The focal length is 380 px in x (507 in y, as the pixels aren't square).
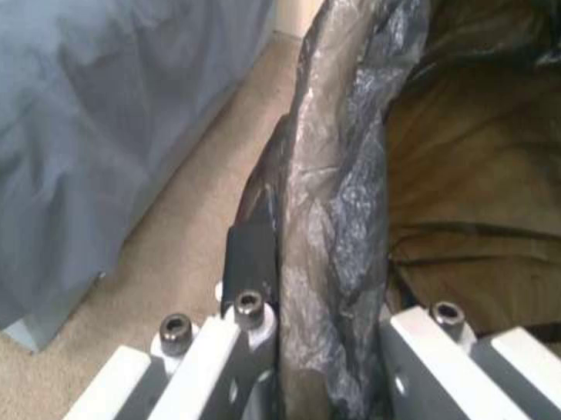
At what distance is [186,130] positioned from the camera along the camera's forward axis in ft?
1.760

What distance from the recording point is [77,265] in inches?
13.91

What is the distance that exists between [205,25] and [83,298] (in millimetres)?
332

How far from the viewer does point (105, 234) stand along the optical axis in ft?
1.214

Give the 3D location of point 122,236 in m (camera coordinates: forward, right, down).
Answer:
(0.396, -0.171, 0.022)

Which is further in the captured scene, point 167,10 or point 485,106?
point 167,10

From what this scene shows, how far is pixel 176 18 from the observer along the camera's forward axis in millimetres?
458

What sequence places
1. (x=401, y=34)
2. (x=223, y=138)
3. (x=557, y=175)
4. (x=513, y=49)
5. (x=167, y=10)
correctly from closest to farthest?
(x=401, y=34) → (x=513, y=49) → (x=557, y=175) → (x=167, y=10) → (x=223, y=138)

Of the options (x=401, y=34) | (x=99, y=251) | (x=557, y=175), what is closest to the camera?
(x=401, y=34)

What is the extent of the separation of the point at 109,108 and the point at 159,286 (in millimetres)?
228

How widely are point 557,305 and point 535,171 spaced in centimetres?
6.1

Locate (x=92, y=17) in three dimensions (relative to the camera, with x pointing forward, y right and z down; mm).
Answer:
(355, -185, -143)

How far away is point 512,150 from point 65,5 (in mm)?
380

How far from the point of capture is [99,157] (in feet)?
1.175

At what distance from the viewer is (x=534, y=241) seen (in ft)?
0.772

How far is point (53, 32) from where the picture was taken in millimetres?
322

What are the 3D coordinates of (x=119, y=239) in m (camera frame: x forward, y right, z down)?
(0.391, -0.173, 0.024)

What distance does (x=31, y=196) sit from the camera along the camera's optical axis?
299 mm

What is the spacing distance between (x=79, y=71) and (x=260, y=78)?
562 mm

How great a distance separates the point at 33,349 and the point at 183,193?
283mm

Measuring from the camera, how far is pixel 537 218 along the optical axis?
0.762ft

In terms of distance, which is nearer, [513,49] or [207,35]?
[513,49]

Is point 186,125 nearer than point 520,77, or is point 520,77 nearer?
point 520,77
